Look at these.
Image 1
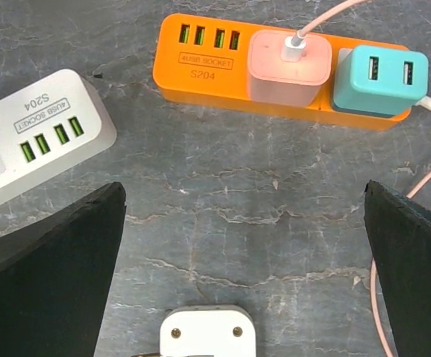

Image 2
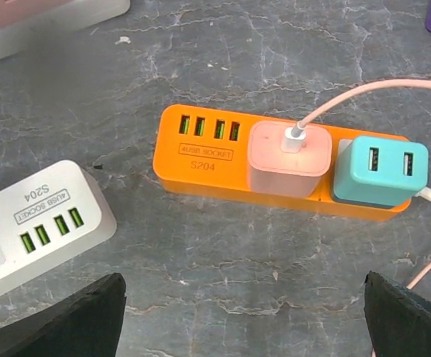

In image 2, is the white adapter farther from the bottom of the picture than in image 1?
no
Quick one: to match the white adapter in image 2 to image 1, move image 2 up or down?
up
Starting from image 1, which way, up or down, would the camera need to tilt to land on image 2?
up
